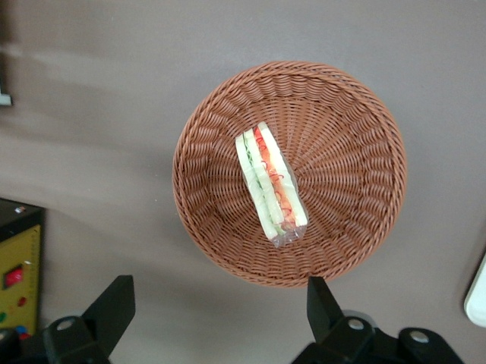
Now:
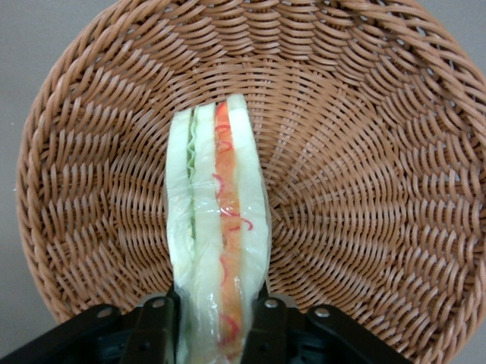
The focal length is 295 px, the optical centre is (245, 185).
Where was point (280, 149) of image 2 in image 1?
[289, 141]
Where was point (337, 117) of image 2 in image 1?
[313, 118]
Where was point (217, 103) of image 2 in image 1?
[253, 128]
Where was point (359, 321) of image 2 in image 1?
[354, 218]
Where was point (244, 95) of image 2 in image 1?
[265, 120]
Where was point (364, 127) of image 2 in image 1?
[327, 119]
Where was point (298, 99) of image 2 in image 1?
[292, 114]
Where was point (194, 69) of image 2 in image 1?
[237, 113]
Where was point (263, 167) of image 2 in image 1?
[283, 152]
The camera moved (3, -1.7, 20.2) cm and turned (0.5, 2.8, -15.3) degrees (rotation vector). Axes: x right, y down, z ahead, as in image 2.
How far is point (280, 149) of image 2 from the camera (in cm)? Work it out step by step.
In image 1: (289, 141)
Lens distortion: small
Without the rotation = (289, 141) rotated by (-0.5, -2.8, 15.3) degrees = (284, 155)
Disparity in y = 155 - 149 = 6 px, too small to triangulate
Depth by eye ≈ 20.7 cm
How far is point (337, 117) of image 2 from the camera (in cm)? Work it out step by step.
In image 1: (313, 118)
Lens distortion: small
Without the rotation = (313, 118) rotated by (-0.5, -2.8, 15.3) degrees = (313, 140)
Disparity in x = 313 - 337 = -24 px
Pixels from centre = 313 - 245 = 68 px
Depth = (focal length * move right - pixels from centre * move ahead) / disparity = (295 * 3 - 68 * 20.2) / (-24) = (885 - 1373.6) / (-24) = -488.6 / (-24) = 20.4 cm
